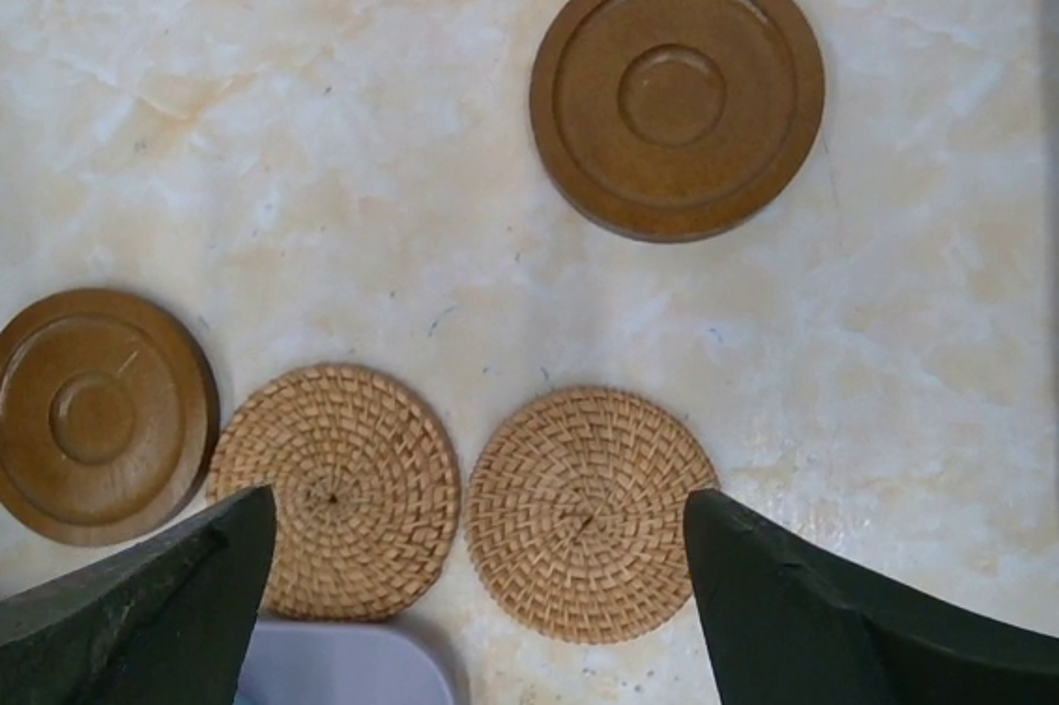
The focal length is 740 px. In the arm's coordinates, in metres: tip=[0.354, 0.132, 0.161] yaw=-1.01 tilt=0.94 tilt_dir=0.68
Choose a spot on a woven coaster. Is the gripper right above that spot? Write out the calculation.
Woven coaster: at (582, 483)
Where the gripper would land: (536, 469)
Offset right in the image ≈ 0.018 m
Offset up in the image ≈ -0.005 m
Image right, in the arm's axes = (cos(yaw), sin(yaw)) = (cos(-1.01), sin(-1.01)) = (0.532, -0.847)
Image up, in the arm's axes = (-sin(yaw), cos(yaw)) = (0.847, 0.532)
Move = offset right × image right + offset up × image up = 0.018 × (0.532, -0.847) + (-0.005) × (0.847, 0.532) = (0.005, -0.018) m
Goal = tip + move = (0.354, 0.132) + (0.005, -0.018) = (0.359, 0.114) m
Distance to move = √(0.005² + (-0.018)²) = 0.019 m
Lined up (within 0.02 m)? 0.019 < 0.02, so yes
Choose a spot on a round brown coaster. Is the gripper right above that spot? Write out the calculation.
Round brown coaster: at (678, 86)
Where the gripper would land: (536, 469)
Offset right in the image ≈ 0.054 m
Offset up in the image ≈ 0.147 m
Image right, in the arm's axes = (cos(yaw), sin(yaw)) = (cos(-1.01), sin(-1.01)) = (0.532, -0.847)
Image up, in the arm's axes = (-sin(yaw), cos(yaw)) = (0.847, 0.532)
Move = offset right × image right + offset up × image up = 0.054 × (0.532, -0.847) + 0.147 × (0.847, 0.532) = (0.153, 0.032) m
Goal = tip + move = (0.354, 0.132) + (0.153, 0.032) = (0.507, 0.164) m
Distance to move = √(0.153² + 0.032²) = 0.156 m
Lined up (within 0.02 m)? 0.156 ≥ 0.02, so no
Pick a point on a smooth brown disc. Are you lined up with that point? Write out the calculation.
Smooth brown disc: at (96, 401)
Where the gripper would land: (536, 469)
Offset right in the image ≈ -0.188 m
Offset up in the image ≈ 0.026 m
Image right, in the arm's axes = (cos(yaw), sin(yaw)) = (cos(-1.01), sin(-1.01)) = (0.532, -0.847)
Image up, in the arm's axes = (-sin(yaw), cos(yaw)) = (0.847, 0.532)
Move = offset right × image right + offset up × image up = -0.188 × (0.532, -0.847) + 0.026 × (0.847, 0.532) = (-0.078, 0.173) m
Goal = tip + move = (0.354, 0.132) + (-0.078, 0.173) = (0.276, 0.305) m
Distance to move = √((-0.078)² + 0.173²) = 0.190 m
Lined up (within 0.02 m)? 0.190 ≥ 0.02, so no
